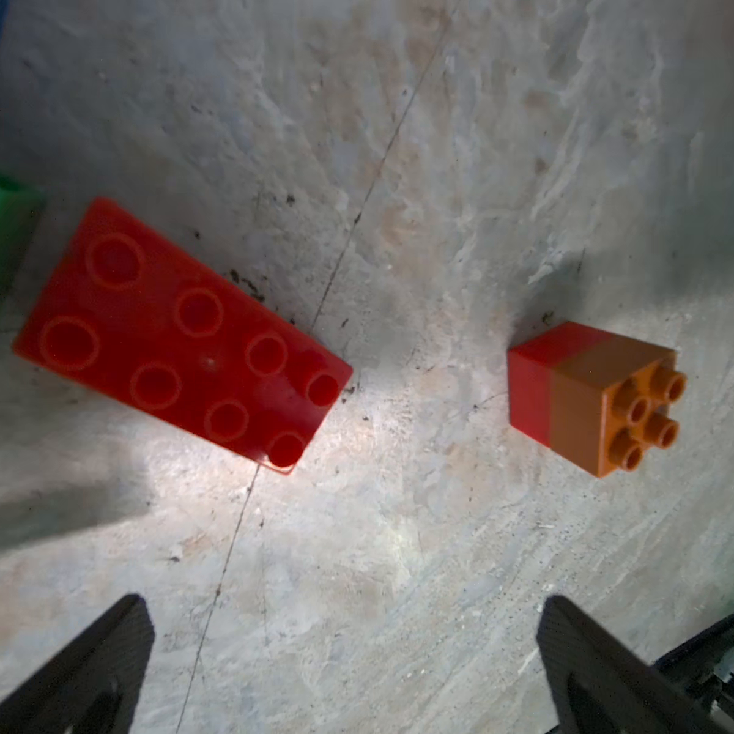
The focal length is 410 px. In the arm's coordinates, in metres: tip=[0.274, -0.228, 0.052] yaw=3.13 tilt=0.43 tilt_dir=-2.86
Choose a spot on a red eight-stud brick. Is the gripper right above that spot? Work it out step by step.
Red eight-stud brick: at (178, 344)
Spot straight below the gripper: (290, 498)
Error right in the picture ≈ -0.027 m
Error up in the picture ≈ 0.056 m
Picture right, in the arm's axes = (cos(yaw), sin(yaw)) = (cos(3.13), sin(3.13)) = (-1.000, 0.012)
Picture up, in the arm's axes = (-sin(yaw), cos(yaw)) = (-0.012, -1.000)
Move = error right · picture right + error up · picture up = -0.027 · (-1.000, 0.012) + 0.056 · (-0.012, -1.000) = (0.026, -0.056) m
Target = tip + move = (0.274, -0.228) + (0.026, -0.056) = (0.300, -0.284) m
Distance to move = √(0.026² + (-0.056)²) = 0.062 m
Lined up (within 0.02 m)? 0.062 ≥ 0.02, so no
